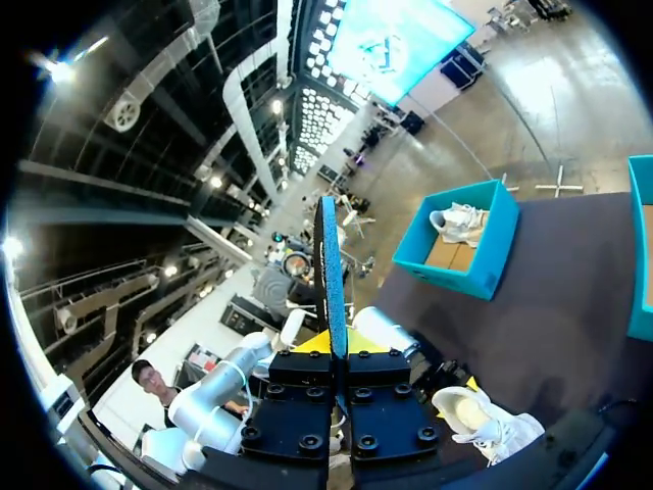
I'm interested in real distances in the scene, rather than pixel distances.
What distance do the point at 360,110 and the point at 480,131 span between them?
188.88 inches

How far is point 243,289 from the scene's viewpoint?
5.491 m

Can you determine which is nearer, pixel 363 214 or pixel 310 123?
pixel 363 214

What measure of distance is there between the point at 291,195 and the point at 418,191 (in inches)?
191.00

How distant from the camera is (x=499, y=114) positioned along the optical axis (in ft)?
6.260

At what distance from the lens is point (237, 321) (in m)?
4.479

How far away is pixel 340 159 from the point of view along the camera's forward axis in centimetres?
686.4

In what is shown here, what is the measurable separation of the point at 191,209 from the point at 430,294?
7.291m

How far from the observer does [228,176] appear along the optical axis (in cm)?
627.0

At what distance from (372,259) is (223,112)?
5.521 metres

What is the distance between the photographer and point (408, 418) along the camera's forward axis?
0.054 metres

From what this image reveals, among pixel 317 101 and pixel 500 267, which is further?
pixel 317 101

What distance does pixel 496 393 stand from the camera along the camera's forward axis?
0.952 ft

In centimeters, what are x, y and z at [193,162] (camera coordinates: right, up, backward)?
(-417.2, 249.9, -466.1)

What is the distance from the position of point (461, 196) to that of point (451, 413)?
0.629m

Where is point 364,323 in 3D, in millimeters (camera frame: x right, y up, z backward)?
(65, -194, -557)

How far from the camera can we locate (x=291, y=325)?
211.3 centimetres

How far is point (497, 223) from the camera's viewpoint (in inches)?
17.31

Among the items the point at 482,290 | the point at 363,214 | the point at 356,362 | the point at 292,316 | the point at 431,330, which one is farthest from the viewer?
the point at 363,214

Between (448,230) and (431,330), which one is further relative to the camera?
(448,230)

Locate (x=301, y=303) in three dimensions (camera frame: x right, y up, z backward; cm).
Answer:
(-51.5, -69.0, -273.6)

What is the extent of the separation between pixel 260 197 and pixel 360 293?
5.883m

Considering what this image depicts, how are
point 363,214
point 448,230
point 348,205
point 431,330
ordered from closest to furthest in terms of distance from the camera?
point 431,330 < point 448,230 < point 348,205 < point 363,214
